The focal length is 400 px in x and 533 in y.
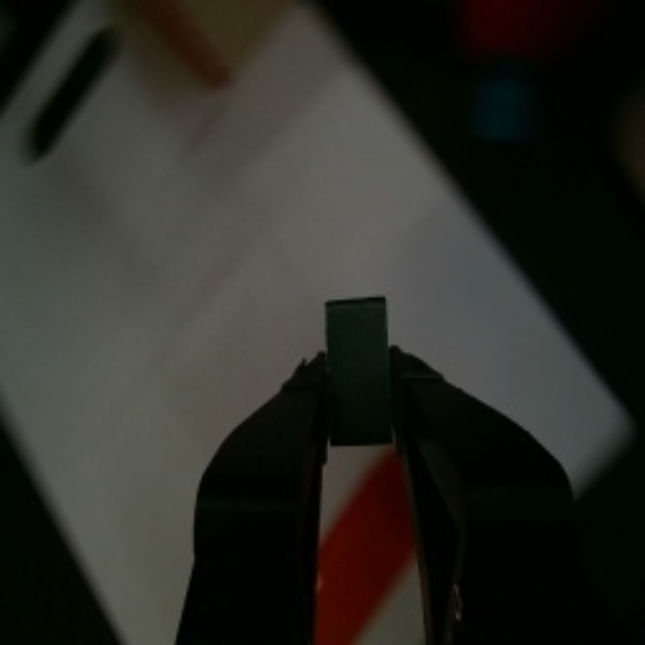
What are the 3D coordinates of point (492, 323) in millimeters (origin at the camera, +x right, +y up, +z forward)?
(86, 0, 201)

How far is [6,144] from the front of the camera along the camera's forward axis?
0.749ft

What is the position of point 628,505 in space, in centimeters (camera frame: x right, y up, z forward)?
(15.2, -6.8, 19.5)

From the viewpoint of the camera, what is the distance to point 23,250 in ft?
0.749

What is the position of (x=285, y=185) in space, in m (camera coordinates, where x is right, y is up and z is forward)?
(-0.021, 0.055, 0.210)

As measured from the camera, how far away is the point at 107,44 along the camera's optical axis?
0.221 metres

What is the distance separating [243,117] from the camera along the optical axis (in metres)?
0.213

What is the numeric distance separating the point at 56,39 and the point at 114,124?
5.3cm

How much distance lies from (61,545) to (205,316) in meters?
0.135

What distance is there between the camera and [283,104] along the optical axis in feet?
0.690

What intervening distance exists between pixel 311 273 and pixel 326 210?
2.6 centimetres

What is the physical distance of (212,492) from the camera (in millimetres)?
73

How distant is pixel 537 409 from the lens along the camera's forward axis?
7.85 inches

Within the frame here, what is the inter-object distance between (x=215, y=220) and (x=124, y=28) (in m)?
0.098

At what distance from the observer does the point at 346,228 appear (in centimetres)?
20.8

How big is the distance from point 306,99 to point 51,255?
161 mm

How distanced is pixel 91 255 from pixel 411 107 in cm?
18.8

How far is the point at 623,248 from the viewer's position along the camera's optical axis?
0.193 m
